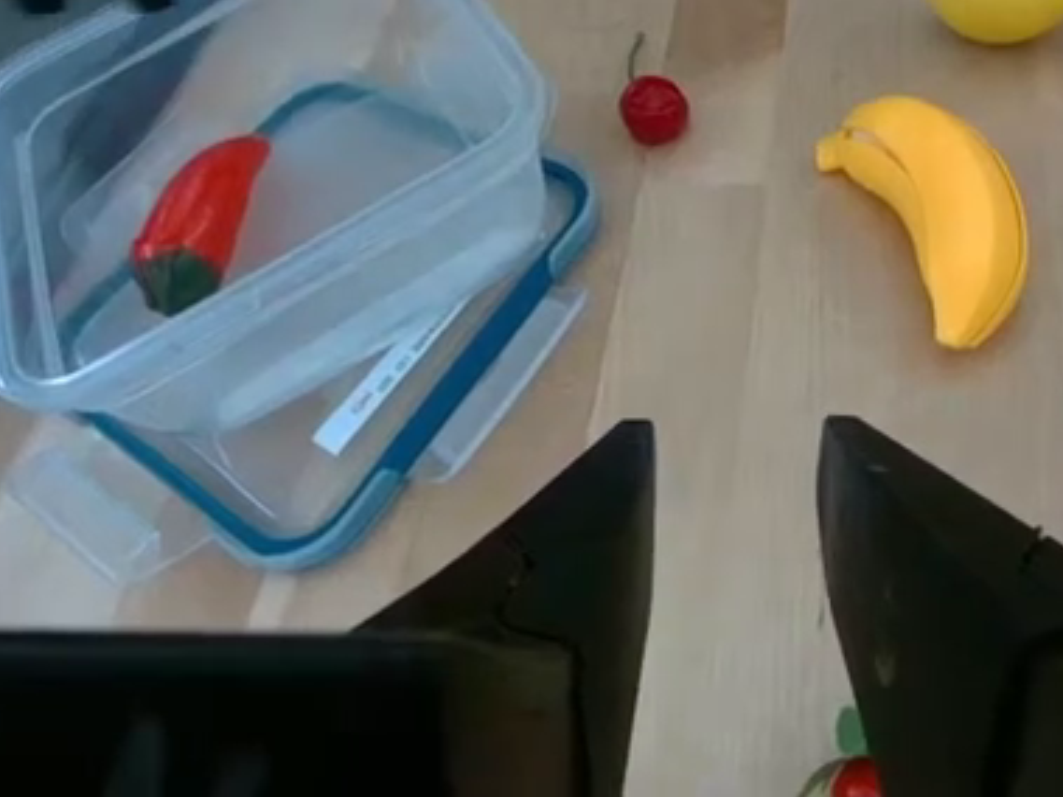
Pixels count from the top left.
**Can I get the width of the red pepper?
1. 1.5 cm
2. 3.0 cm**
2

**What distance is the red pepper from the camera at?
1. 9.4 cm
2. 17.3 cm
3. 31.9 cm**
3

